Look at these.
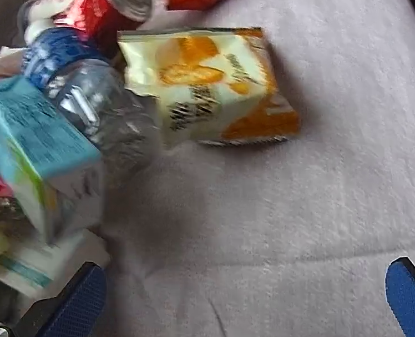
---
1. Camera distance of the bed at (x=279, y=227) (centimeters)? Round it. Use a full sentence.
The depth of the bed at (x=279, y=227) is 19 cm.
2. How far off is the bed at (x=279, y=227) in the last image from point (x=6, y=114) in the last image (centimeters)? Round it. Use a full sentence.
The distance from point (x=6, y=114) in the last image to the bed at (x=279, y=227) in the last image is 17 cm.
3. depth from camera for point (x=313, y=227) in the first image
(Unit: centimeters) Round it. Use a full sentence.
The estimated depth of point (x=313, y=227) in the first image from the camera is 19 cm.
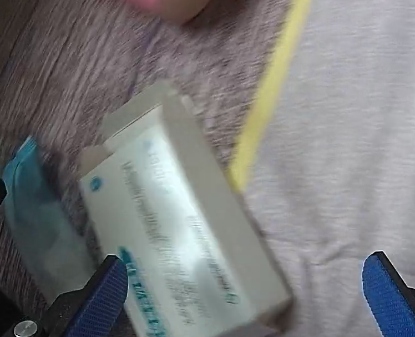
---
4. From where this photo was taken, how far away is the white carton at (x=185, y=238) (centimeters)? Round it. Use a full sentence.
In camera coordinates, the white carton at (x=185, y=238) has a depth of 15 cm.
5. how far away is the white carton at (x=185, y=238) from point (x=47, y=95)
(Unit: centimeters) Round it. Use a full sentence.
Measured in 3D, the distance from point (x=47, y=95) to the white carton at (x=185, y=238) is 17 cm.
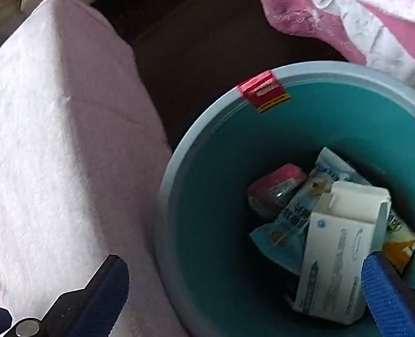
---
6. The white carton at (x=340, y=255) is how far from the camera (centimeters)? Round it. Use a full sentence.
Along the camera's viewing axis, the white carton at (x=340, y=255) is 29 cm out.
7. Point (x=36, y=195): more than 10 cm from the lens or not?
Yes
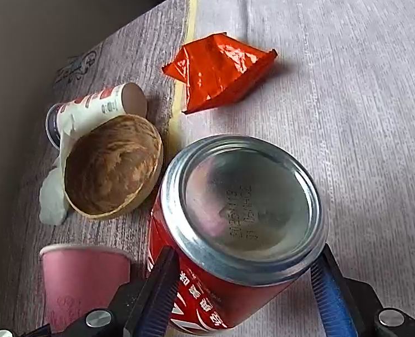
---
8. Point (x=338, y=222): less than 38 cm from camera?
Yes
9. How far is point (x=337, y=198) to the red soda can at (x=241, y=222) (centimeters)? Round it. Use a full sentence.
The distance of point (x=337, y=198) from the red soda can at (x=241, y=222) is about 11 cm.
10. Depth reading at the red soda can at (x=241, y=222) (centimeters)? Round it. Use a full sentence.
The red soda can at (x=241, y=222) has a depth from the camera of 11 cm.
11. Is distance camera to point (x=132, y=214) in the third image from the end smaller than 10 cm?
No
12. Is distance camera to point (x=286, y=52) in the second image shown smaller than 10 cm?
No
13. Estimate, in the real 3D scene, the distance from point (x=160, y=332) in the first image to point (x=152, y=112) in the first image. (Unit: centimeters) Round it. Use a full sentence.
The estimated distance from point (x=152, y=112) in the first image to point (x=160, y=332) in the first image is 13 cm.
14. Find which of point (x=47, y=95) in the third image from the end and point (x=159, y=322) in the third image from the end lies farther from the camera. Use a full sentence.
Looking at point (x=47, y=95) in the third image from the end and point (x=159, y=322) in the third image from the end, the one further back is point (x=47, y=95) in the third image from the end.
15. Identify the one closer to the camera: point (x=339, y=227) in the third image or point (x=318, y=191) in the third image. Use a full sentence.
Comparing point (x=339, y=227) in the third image and point (x=318, y=191) in the third image, the smaller distance from the camera belongs to point (x=339, y=227) in the third image.
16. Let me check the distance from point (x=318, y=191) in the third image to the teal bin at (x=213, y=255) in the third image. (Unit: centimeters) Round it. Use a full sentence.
Between point (x=318, y=191) in the third image and the teal bin at (x=213, y=255) in the third image, the distance is 13 cm.
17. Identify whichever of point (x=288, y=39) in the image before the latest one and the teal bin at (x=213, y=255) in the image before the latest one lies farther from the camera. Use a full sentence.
Between point (x=288, y=39) in the image before the latest one and the teal bin at (x=213, y=255) in the image before the latest one, the object deeper in the scene is point (x=288, y=39) in the image before the latest one.
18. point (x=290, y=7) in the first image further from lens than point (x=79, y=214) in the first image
Yes
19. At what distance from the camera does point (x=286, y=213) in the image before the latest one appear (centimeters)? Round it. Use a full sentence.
The distance from the camera to point (x=286, y=213) in the image before the latest one is 34 cm.
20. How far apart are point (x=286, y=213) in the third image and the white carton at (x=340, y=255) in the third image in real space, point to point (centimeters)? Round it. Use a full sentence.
Going straight from point (x=286, y=213) in the third image to the white carton at (x=340, y=255) in the third image covers 7 cm.
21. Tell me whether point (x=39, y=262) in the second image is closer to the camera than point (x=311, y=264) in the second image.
No
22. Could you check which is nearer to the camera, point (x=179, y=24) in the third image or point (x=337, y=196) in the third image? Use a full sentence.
Checking point (x=179, y=24) in the third image against point (x=337, y=196) in the third image, the one with less depth is point (x=337, y=196) in the third image.
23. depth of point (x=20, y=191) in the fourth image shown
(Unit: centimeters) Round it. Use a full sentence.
In camera coordinates, point (x=20, y=191) in the fourth image shown has a depth of 46 cm.
